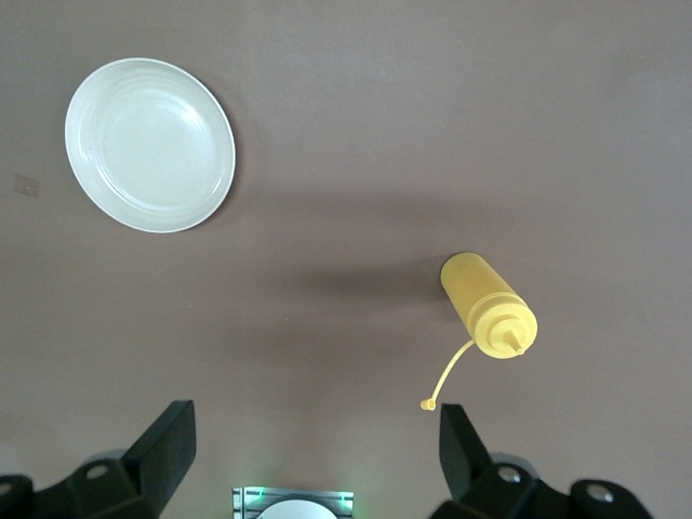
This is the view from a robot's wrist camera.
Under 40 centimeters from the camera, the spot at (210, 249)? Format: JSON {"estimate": false}
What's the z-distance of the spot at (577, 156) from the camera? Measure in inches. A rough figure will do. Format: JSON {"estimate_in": 20}
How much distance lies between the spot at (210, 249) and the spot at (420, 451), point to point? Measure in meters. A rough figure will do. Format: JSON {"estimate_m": 0.44}
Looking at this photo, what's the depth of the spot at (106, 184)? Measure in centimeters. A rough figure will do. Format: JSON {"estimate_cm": 51}
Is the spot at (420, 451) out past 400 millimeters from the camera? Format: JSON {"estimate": true}
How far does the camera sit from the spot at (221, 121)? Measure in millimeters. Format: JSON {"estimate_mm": 483}
